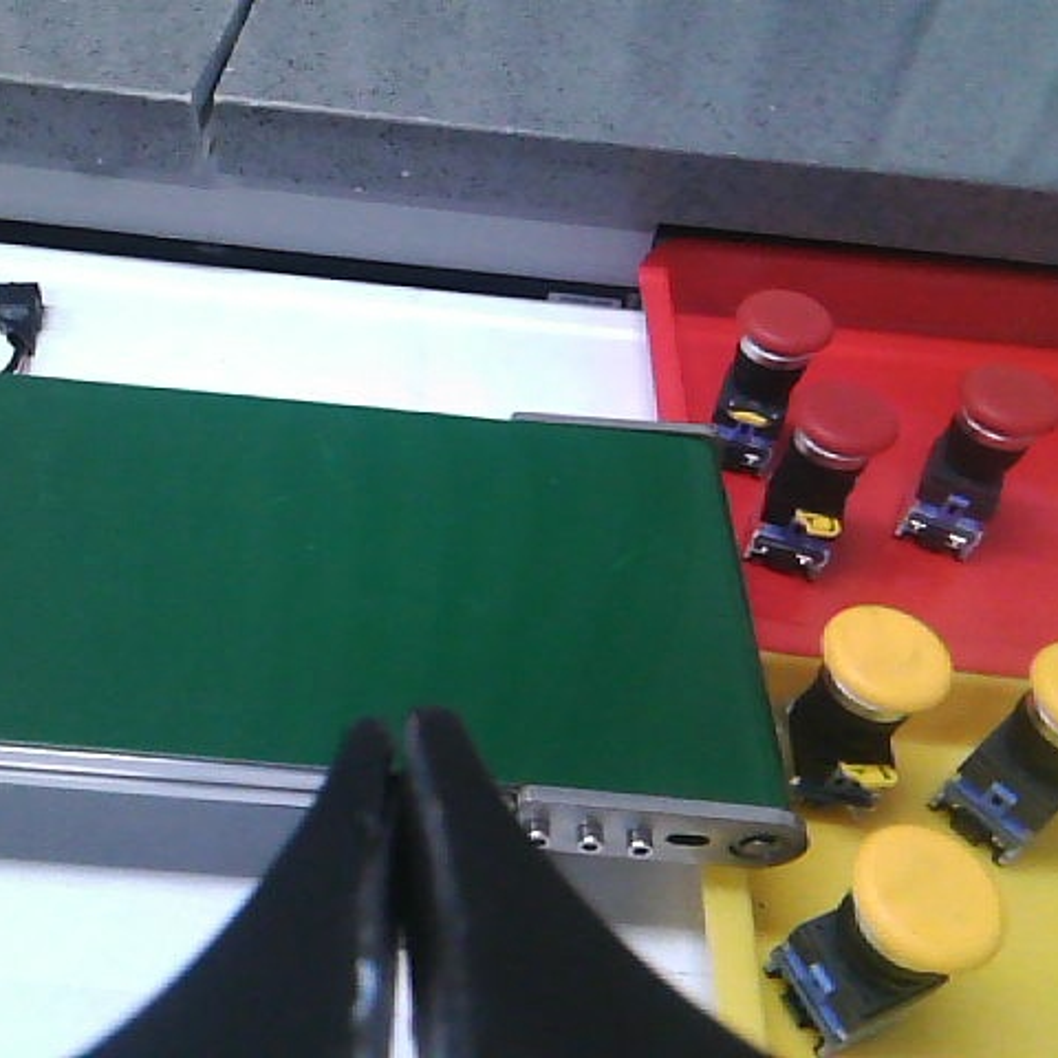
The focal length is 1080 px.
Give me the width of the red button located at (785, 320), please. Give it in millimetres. Something like 37 millimetres.
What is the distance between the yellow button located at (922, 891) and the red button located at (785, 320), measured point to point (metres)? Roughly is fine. About 0.23 metres.
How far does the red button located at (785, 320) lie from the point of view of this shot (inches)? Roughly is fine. It's roughly 17 inches from the lens.
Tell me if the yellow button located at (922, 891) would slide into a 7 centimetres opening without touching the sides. Yes.
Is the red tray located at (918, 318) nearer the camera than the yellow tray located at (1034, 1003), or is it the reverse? It looks like the yellow tray is nearer.
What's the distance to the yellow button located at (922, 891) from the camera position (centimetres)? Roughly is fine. The yellow button located at (922, 891) sits about 28 centimetres away.
